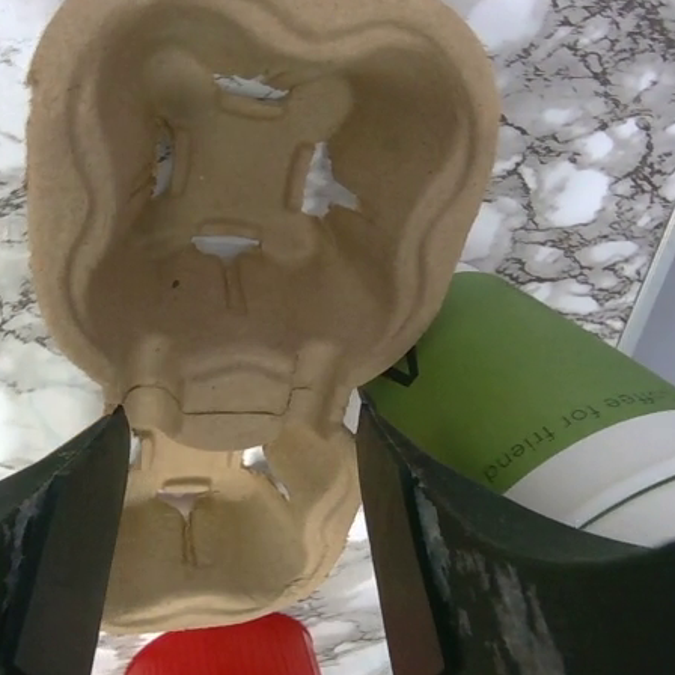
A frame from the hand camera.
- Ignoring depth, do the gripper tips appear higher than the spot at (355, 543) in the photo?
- Yes.
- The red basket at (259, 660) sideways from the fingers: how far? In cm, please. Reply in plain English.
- Laterally, the red basket at (259, 660) lies away from the gripper tips by 0.3 cm to the right.
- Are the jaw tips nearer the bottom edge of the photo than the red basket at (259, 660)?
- No.
